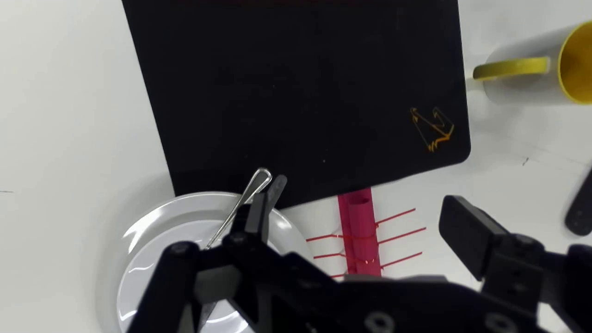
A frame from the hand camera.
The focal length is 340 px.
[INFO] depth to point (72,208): 35 centimeters.
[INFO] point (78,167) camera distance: 34 centimeters.
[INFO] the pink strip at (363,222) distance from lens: 38 centimeters.
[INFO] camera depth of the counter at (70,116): 34 centimeters.
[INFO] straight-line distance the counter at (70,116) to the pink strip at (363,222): 32 centimeters.
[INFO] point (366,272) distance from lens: 40 centimeters.
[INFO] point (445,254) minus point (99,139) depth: 10 centimeters.
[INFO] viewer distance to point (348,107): 38 centimeters.
